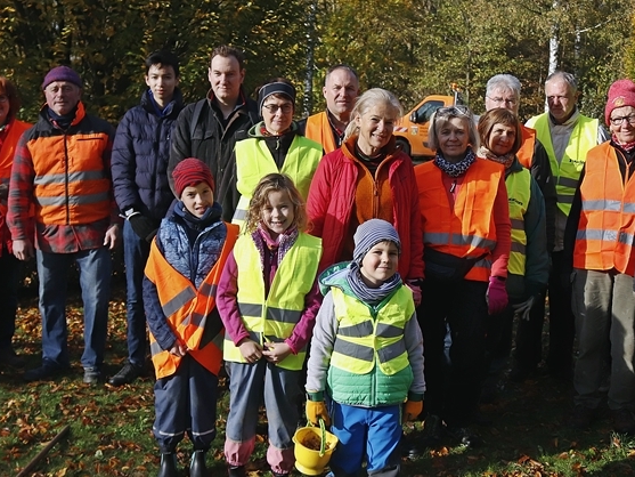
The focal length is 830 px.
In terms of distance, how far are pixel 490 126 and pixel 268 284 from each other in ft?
5.82

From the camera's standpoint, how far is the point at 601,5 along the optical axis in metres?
25.2

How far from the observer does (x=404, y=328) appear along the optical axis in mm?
4013

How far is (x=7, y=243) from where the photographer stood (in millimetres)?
6297

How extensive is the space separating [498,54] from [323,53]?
11.1 m

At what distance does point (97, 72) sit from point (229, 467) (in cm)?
494

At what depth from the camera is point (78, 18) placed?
7.96 m

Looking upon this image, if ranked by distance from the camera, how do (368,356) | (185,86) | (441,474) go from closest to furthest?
(368,356) < (441,474) < (185,86)

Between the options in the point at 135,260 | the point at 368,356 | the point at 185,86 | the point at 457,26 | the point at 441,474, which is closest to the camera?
the point at 368,356

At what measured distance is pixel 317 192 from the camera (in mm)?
4582

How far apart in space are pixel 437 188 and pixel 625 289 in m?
1.36

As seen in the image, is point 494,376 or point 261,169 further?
point 494,376

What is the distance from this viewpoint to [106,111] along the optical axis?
26.6ft

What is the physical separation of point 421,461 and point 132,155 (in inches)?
111

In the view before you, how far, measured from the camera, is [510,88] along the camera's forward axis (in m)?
5.66

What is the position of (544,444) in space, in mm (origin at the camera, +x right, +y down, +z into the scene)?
(1438, 1307, 5144)

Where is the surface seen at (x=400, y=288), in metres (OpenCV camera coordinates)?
(0.41, 0.24, 4.03)

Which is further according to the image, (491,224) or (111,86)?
(111,86)

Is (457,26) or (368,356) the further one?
(457,26)

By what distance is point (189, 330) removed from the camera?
4467mm

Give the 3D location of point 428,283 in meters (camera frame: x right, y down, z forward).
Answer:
(0.65, 0.26, 4.80)

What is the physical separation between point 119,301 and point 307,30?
3.53 m

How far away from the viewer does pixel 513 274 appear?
5031mm
